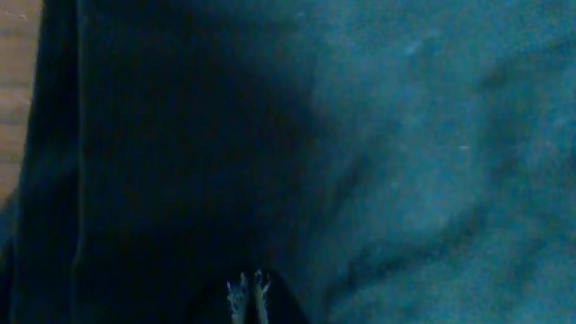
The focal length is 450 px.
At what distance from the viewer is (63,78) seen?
0.101 m

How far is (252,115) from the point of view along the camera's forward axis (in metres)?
0.112

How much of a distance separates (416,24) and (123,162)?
86 mm

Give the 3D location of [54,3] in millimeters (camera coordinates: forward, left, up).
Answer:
(101, 56, 38)

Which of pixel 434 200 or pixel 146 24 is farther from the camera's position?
pixel 434 200

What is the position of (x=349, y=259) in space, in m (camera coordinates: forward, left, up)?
(0.120, -0.016, -0.025)

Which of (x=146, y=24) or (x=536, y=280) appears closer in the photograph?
(x=146, y=24)

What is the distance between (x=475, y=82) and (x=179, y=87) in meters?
0.084

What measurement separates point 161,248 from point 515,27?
12.0cm

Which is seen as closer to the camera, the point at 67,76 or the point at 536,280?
the point at 67,76

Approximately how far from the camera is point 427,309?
0.126 m

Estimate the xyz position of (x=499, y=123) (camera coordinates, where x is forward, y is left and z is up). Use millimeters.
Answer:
(135, -61, 11)

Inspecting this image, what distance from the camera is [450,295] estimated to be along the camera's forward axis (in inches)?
5.06

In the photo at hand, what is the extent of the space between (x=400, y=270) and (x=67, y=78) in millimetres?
97

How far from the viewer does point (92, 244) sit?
10.1 centimetres

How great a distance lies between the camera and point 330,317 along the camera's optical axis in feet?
0.395

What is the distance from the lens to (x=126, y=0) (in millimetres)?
104

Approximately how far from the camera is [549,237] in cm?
14.3

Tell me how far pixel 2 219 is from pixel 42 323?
0.98 inches

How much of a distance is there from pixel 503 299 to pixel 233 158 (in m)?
0.088

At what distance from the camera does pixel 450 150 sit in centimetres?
12.9
